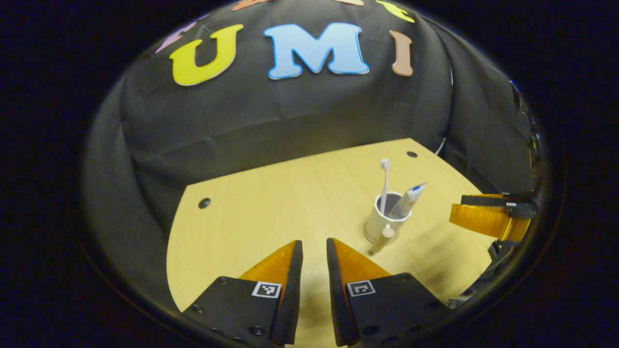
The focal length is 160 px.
Q1. nearer the camera? the surface at 321,220 or the surface at 416,121
Answer in JSON.
A1. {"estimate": "surface at 321,220"}

Q2. Given 0.9 m, is the surface at 333,209 nearer the camera than that? Answer in JSON.
A2. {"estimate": true}

Q3. Report the depth value at the surface at 286,224. Use m. Answer in JSON.
A3. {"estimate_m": 0.37}

Q4. How far away from the viewer does the surface at 241,223 sit? Use m. Answer in JSON.
A4. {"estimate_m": 0.38}

Q5. At what distance from the camera does the surface at 232,76 appear? Use m. Answer in JSON.
A5. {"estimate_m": 0.37}

Q6. What's the z-distance of the surface at 185,214 from the camera? Use m. Answer in JSON.
A6. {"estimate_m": 0.42}

